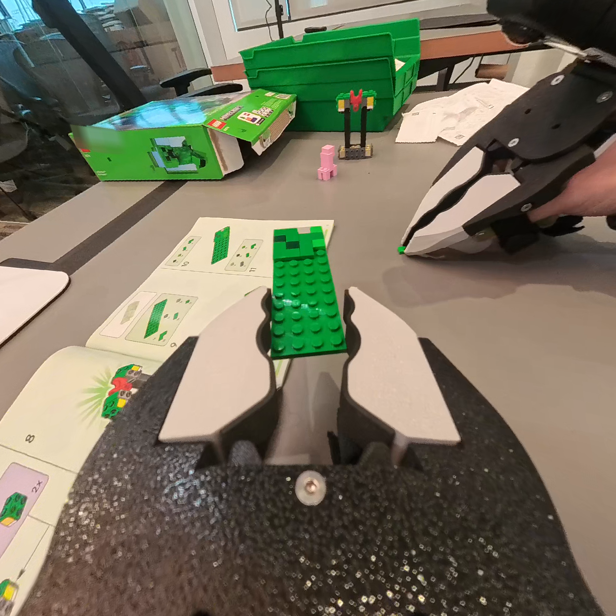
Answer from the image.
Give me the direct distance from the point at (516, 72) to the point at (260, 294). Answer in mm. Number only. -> 4082
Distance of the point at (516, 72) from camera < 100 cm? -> No.
